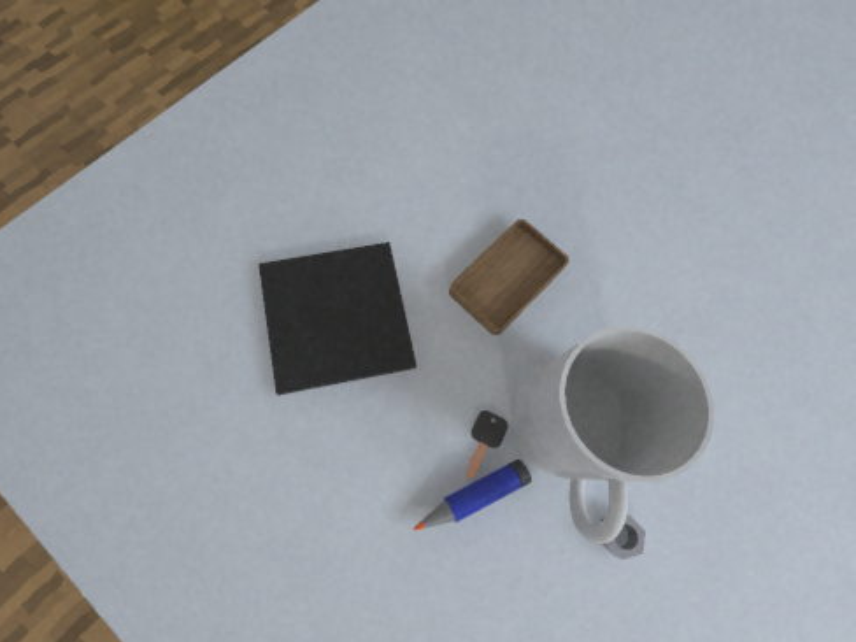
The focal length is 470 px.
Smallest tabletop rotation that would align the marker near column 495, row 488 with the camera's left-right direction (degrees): 27°
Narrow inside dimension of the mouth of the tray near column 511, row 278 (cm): 5.0 cm
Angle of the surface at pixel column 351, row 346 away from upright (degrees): 90°
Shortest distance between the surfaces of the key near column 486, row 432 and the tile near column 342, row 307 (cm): 5.8 cm
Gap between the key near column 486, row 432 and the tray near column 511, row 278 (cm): 6.0 cm
